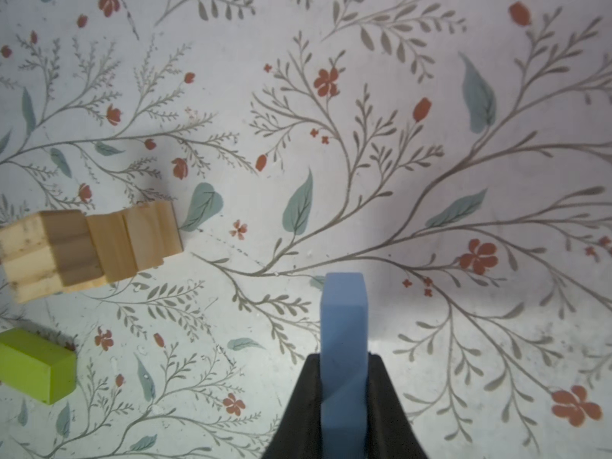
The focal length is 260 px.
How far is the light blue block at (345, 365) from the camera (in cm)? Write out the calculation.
True size: about 1.4 cm
Opposite edges: (319, 365), (367, 365)
Apparent size = 367 - 319 = 48 px
Distance from the camera = focal length * true size / apparent size = 260 * 1.4 / 48 = 7.6 cm
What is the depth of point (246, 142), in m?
0.139
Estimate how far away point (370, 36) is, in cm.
11.9
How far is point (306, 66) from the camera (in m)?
0.127
